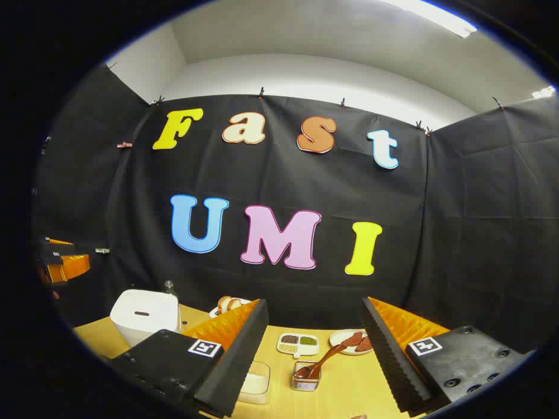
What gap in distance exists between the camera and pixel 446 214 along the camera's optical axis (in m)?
0.71

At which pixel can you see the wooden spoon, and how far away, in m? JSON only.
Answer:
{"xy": [332, 352], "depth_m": 0.360}

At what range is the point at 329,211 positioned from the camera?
0.89 meters

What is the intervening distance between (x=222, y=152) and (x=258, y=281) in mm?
753

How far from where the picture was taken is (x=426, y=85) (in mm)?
1107

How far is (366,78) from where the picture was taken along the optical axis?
114.7 cm

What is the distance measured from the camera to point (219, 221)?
91.5 cm

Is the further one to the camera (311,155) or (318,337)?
(311,155)

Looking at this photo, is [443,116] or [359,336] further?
[443,116]

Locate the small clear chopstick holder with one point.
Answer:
(306, 378)

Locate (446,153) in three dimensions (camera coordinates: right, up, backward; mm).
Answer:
(949, 395, -757)

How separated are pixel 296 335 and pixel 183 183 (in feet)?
3.13

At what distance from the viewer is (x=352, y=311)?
0.81m

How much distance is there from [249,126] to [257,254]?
2.490 feet

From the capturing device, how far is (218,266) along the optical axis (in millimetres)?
888

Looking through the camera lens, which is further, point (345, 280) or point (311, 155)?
point (311, 155)

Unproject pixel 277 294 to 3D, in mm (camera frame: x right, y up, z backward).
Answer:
(-26, -466, -853)

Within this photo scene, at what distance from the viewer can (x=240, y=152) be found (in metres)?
0.96

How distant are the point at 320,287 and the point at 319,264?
13.5 cm
